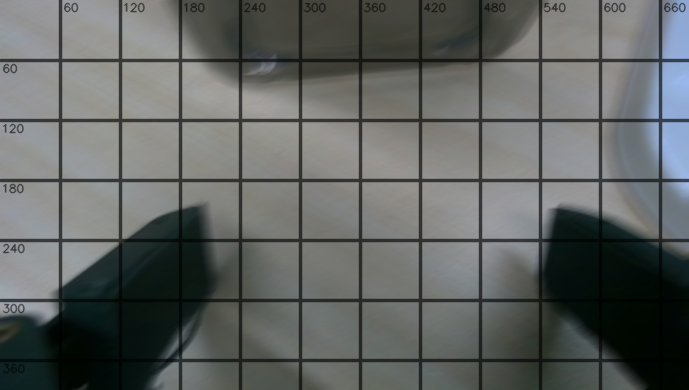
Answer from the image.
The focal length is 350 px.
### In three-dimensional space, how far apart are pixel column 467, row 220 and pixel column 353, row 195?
35 mm

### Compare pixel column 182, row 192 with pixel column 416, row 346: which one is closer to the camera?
pixel column 416, row 346

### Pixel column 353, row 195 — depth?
110 mm

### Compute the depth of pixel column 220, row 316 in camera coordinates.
94 mm

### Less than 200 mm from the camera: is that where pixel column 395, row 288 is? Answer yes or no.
yes

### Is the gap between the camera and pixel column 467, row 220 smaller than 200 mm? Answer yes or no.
yes

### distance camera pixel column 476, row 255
101 mm

